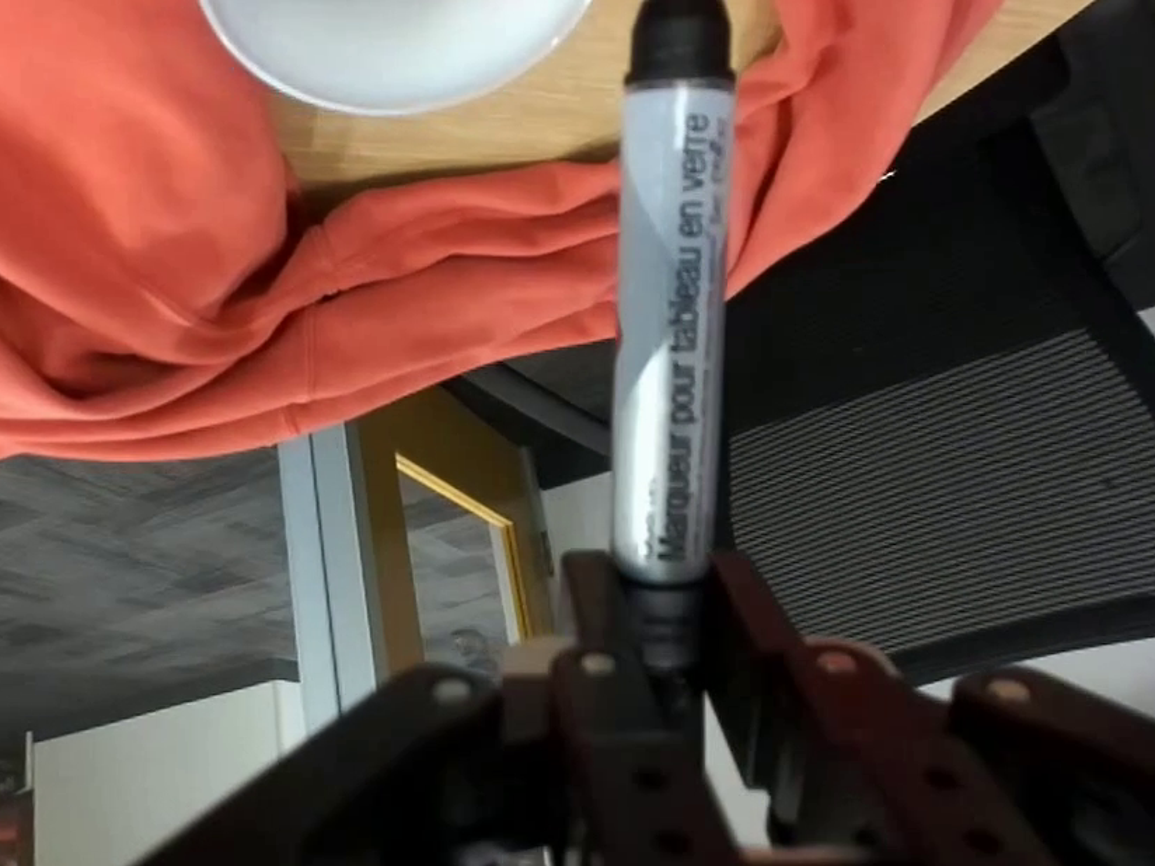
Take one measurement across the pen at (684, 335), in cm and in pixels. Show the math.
Physical size ≈ 1.5 cm
Edges: (619, 333), (723, 337)
Apparent size = √((723 - 619)² + (337 - 333)²) = 104 px
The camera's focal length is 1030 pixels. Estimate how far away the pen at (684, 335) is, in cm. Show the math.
Distance from the camera = focal length × physical size / apparent size = 1030 × 1.5 / 104 = 14.9 cm
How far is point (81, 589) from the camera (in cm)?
323.3
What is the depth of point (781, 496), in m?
1.062
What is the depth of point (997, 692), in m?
0.119
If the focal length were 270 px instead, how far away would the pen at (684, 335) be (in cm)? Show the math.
Distance from the camera = focal length × physical size / apparent size = 270 × 1.5 / 104 = 3.9 cm
